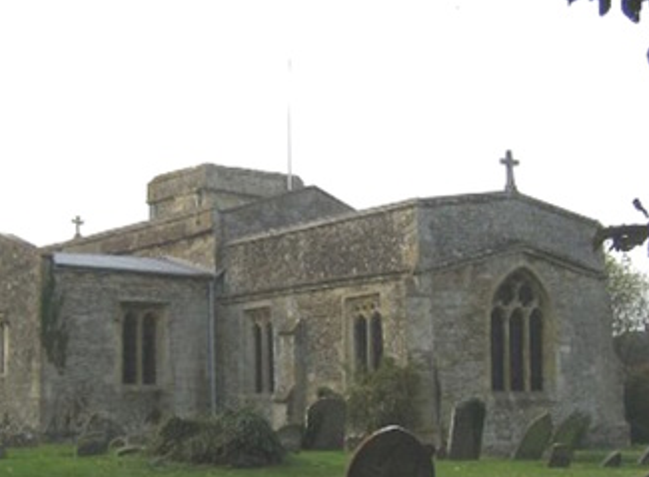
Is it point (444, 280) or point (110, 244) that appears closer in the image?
point (444, 280)

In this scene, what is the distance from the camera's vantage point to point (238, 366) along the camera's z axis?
110 feet

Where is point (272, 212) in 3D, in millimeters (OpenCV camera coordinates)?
(-1556, -771, 36414)

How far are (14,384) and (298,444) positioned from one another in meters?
11.8

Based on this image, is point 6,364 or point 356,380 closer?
point 356,380

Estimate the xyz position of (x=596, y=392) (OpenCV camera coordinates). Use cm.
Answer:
(660, 376, 3027)

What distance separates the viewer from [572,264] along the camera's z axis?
98.1 ft

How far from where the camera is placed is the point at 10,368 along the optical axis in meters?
33.6

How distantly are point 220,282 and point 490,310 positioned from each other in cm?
903

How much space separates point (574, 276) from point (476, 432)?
25.2 feet

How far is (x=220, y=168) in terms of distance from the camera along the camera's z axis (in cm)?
4672

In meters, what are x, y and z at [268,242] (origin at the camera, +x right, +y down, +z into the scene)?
(-1.52, 0.11, 33.01)

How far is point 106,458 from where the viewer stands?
22.0m

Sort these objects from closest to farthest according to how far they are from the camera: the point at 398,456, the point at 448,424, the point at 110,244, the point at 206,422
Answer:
the point at 398,456, the point at 206,422, the point at 448,424, the point at 110,244

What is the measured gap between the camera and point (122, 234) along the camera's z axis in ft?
135

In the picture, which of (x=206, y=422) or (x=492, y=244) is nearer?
(x=206, y=422)

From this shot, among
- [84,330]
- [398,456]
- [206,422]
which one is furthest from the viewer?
[84,330]

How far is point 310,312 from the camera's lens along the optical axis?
30.9 meters

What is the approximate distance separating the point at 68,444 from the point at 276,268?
280 inches

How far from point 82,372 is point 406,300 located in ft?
30.8

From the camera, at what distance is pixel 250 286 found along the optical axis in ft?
109

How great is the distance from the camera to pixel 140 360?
33.1 m

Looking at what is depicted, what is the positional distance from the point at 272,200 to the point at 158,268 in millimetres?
4559
